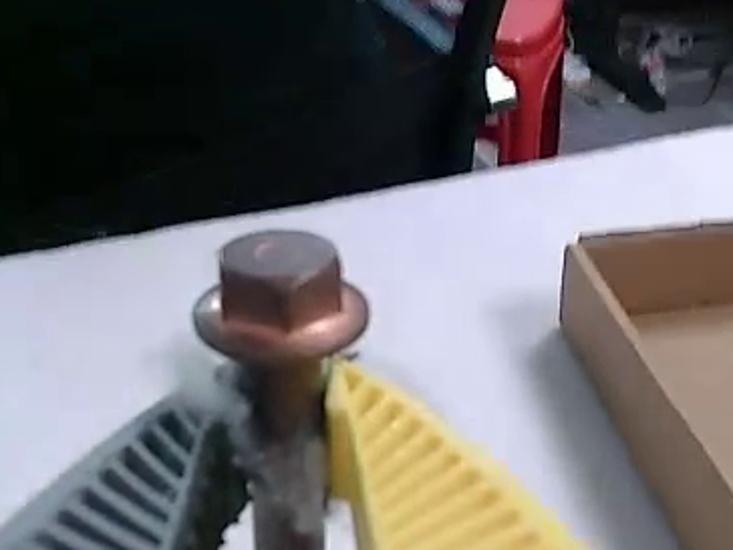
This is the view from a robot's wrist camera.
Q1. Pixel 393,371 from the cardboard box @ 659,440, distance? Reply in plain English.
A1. Taking depth into account, pixel 393,371 and the cardboard box @ 659,440 are 0.110 meters apart.

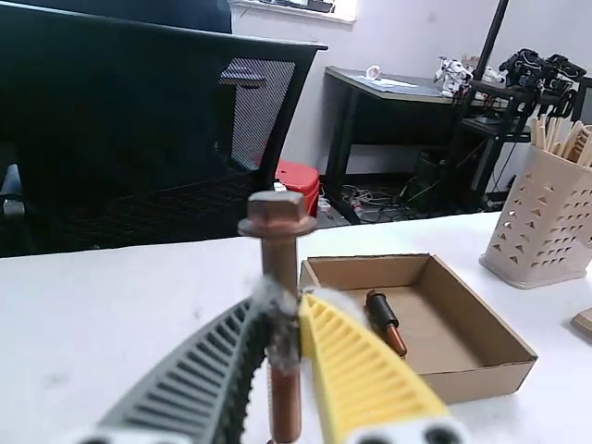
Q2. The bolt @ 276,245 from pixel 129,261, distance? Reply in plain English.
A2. Taking depth into account, the bolt @ 276,245 and pixel 129,261 are 0.390 meters apart.

